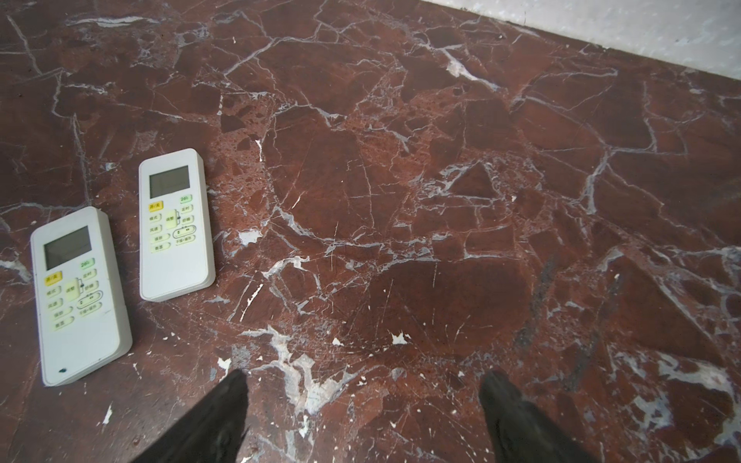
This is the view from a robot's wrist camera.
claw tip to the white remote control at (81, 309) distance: 248 mm.
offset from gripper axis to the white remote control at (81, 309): Left: 220 mm; down: 56 mm.
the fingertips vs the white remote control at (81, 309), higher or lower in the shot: Lower.
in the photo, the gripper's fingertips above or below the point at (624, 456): Above.
